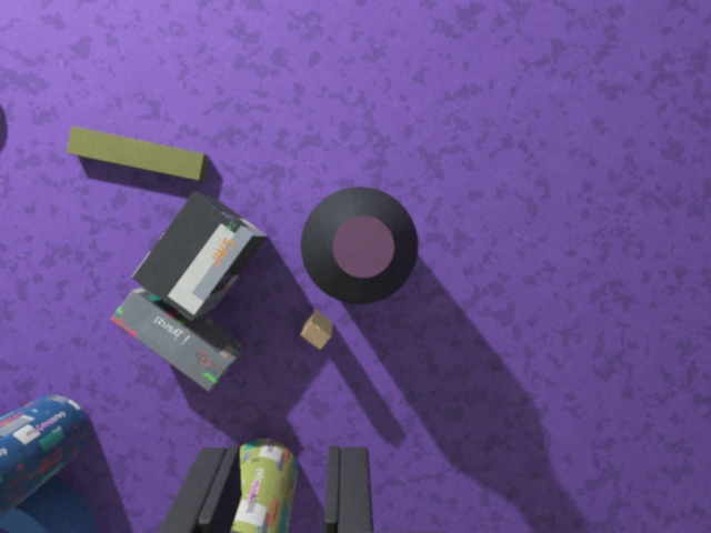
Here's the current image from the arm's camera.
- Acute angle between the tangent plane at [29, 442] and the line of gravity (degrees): 0°
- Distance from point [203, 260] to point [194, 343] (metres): 0.06 metres
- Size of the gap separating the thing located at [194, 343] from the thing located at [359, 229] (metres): 0.08 metres
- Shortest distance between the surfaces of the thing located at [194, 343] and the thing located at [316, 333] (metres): 0.05 metres
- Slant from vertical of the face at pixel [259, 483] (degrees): 0°
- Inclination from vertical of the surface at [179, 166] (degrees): 90°
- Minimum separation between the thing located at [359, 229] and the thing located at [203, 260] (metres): 0.03 metres
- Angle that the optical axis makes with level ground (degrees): 86°
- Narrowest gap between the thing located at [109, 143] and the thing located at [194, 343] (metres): 0.08 metres
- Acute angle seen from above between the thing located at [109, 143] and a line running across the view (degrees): 12°
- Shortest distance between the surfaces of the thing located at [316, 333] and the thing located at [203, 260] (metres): 0.06 metres
